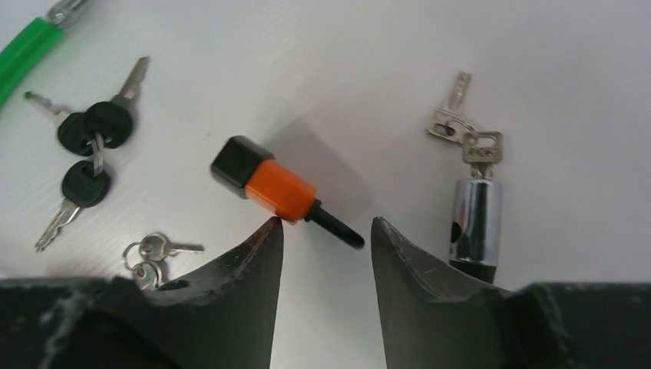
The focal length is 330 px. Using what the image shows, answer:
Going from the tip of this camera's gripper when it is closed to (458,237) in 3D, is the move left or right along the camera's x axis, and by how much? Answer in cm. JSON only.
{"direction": "right", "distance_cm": 6.2}

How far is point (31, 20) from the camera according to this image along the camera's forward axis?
0.187 m

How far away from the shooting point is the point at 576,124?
0.574ft

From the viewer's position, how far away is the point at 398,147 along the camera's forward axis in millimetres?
175

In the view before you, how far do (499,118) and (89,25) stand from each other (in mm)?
235

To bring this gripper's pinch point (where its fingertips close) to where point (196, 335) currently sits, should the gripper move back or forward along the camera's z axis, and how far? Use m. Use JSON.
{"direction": "back", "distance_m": 0.094}

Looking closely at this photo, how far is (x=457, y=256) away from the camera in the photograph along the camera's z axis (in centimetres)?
15.2

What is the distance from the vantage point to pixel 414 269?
8.7 centimetres

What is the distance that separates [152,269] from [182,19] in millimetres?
138

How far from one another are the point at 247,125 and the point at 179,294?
0.122 m

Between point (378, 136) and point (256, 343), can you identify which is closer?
point (256, 343)

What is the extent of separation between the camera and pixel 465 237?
15.2cm

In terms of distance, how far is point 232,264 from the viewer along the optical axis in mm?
93

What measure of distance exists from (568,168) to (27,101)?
0.974 feet

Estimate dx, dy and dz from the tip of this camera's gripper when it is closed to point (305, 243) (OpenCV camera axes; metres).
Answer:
(-0.011, 0.012, 0.021)

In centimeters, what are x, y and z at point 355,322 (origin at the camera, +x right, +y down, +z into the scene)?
(1.3, 6.9, 16.6)

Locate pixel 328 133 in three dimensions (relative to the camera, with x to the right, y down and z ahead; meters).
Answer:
(0.000, -0.027, 0.177)

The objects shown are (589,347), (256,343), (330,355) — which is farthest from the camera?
(330,355)

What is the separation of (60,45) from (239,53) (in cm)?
10.3

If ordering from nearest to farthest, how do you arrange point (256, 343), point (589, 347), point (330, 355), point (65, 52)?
1. point (589, 347)
2. point (256, 343)
3. point (330, 355)
4. point (65, 52)

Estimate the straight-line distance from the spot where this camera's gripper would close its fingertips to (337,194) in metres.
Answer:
0.028

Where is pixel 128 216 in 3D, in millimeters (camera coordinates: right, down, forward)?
(-106, 17, 174)

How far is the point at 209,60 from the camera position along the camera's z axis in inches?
7.18

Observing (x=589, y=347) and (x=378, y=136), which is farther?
(x=378, y=136)

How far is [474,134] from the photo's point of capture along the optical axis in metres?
0.164

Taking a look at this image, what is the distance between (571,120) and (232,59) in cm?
18.7

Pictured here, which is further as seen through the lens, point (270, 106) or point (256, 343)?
point (270, 106)
